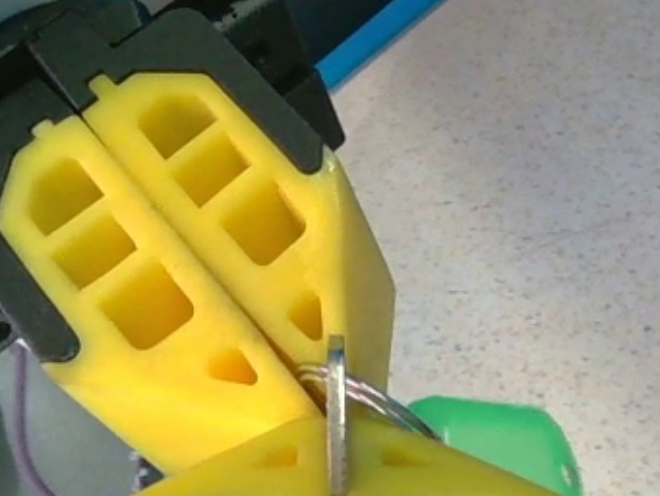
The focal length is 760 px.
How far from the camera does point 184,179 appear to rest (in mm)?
113

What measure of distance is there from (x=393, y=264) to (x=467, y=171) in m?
0.092

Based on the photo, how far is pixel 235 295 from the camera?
0.105m

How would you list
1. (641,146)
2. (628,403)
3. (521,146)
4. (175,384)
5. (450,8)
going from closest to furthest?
(175,384)
(628,403)
(641,146)
(521,146)
(450,8)

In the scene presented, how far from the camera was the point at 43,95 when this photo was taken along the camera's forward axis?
4.93 inches

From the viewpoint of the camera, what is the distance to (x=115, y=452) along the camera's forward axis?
0.668 metres

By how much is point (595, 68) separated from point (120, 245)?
521mm

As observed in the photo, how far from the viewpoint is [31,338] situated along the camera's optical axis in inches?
4.07

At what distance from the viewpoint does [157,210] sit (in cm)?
11.0

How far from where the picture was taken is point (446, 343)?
20.63 inches

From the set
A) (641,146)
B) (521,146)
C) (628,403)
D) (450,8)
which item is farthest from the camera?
(450,8)

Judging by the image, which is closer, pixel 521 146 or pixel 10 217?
pixel 10 217

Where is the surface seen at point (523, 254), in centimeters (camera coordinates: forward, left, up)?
(52.1, -13.2, -0.4)

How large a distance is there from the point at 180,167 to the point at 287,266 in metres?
0.023

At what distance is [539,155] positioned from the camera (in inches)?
21.77

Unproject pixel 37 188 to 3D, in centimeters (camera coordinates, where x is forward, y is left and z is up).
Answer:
(11.3, 4.4, 0.9)

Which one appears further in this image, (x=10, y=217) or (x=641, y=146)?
(x=641, y=146)

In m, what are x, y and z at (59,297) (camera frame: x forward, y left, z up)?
(0.105, 0.037, -0.007)

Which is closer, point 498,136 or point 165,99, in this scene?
point 165,99

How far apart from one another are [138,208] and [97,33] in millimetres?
35

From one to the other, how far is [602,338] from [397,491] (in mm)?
417

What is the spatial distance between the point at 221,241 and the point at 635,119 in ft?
1.570

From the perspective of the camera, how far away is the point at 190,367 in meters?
0.100
